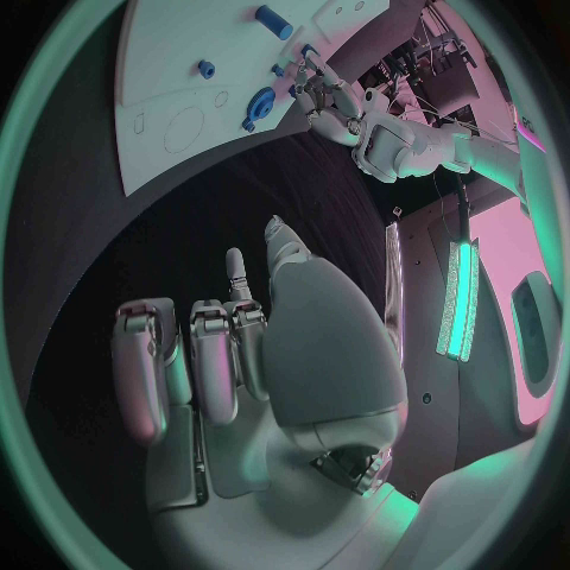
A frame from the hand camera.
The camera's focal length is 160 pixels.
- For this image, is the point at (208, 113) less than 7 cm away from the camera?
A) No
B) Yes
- A)
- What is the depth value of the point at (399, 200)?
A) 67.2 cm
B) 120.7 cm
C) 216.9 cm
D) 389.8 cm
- C)
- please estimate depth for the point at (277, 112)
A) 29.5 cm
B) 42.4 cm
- A)
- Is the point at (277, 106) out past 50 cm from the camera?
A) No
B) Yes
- A)
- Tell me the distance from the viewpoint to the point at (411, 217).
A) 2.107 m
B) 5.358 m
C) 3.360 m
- A)
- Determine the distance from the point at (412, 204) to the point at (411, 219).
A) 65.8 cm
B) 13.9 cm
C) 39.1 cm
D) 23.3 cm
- D)
